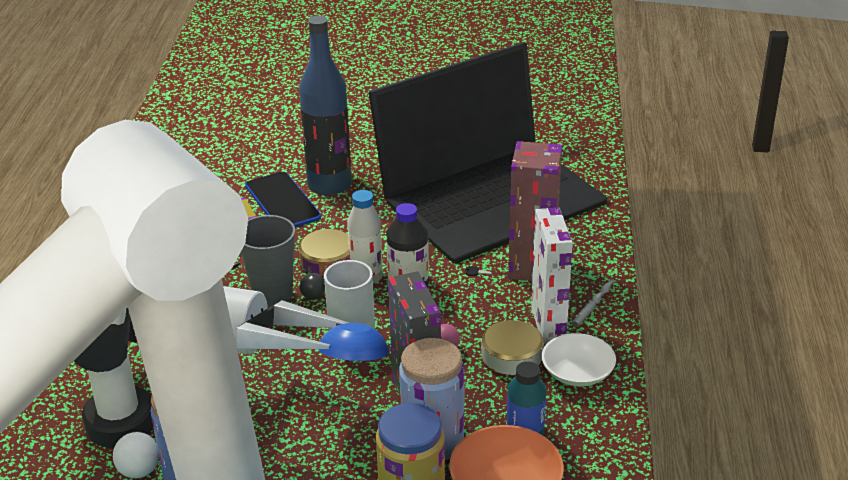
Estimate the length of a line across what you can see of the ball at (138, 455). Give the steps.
Actual span ~ 5.4 cm
Edge pixels: (113, 455), (158, 455)
Apparent span = 158 - 113 = 45 px
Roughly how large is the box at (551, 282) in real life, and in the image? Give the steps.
Actual span ~ 19.0 cm
Edge pixels: (549, 341), (554, 208)
Apparent span = sqrt((554 - 549)**2 + (341 - 208)**2) = 133 px
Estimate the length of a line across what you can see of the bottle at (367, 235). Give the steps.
Actual span ~ 4.7 cm
Edge pixels: (348, 237), (380, 235)
Apparent span = sqrt((380 - 348)**2 + (237 - 235)**2) = 32 px
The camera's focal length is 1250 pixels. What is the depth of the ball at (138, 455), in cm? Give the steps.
Distance from the camera = focal length * actual span / apparent span = 1250 * 5.4 / 45 = 150.0 cm
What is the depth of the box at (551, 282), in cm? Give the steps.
Distance from the camera = focal length * actual span / apparent span = 1250 * 19.0 / 133 = 178.6 cm
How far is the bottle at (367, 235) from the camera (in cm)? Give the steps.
Distance from the camera = focal length * actual span / apparent span = 1250 * 4.7 / 32 = 183.6 cm
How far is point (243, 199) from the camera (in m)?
1.993
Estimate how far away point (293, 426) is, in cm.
163.8
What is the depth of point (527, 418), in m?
1.578
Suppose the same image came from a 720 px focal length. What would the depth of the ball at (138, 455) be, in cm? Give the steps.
Distance from the camera = focal length * actual span / apparent span = 720 * 5.4 / 45 = 86.4 cm
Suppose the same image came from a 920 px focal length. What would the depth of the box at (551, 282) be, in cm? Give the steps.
Distance from the camera = focal length * actual span / apparent span = 920 * 19.0 / 133 = 131.4 cm
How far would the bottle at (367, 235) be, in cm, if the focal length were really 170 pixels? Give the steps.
Distance from the camera = focal length * actual span / apparent span = 170 * 4.7 / 32 = 25.0 cm
